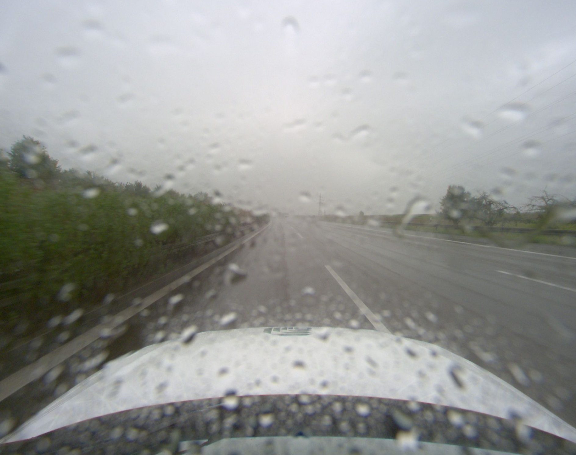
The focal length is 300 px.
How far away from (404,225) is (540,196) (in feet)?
54.1

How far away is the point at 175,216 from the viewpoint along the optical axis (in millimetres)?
9260

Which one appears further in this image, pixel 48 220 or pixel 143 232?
pixel 143 232

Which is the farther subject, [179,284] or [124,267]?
[179,284]

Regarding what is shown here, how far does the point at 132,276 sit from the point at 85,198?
197 centimetres

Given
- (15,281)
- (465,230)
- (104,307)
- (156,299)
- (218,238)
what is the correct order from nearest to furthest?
(15,281), (104,307), (156,299), (218,238), (465,230)

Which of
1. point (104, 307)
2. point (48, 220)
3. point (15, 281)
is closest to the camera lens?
point (15, 281)

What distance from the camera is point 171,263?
8.23 metres

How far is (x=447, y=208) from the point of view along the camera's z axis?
53.8 meters

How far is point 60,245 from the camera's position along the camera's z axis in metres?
4.32

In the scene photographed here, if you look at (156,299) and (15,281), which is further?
(156,299)

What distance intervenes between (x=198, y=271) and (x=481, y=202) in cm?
5560

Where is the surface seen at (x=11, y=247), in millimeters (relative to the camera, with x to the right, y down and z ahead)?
(-3572, 251, 3769)

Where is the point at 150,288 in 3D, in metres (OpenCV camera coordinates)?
(-3.03, 1.31, 6.48)

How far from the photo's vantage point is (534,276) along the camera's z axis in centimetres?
721

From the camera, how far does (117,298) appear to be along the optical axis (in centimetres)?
526

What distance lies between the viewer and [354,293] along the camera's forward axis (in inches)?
231

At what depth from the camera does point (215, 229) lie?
48.6 feet

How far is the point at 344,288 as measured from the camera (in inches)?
241

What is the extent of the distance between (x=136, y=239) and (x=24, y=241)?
2.83m

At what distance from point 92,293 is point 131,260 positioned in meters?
0.90

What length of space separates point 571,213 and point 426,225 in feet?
48.7

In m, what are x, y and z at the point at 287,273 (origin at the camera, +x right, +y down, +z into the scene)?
(-0.04, 1.19, 7.88)
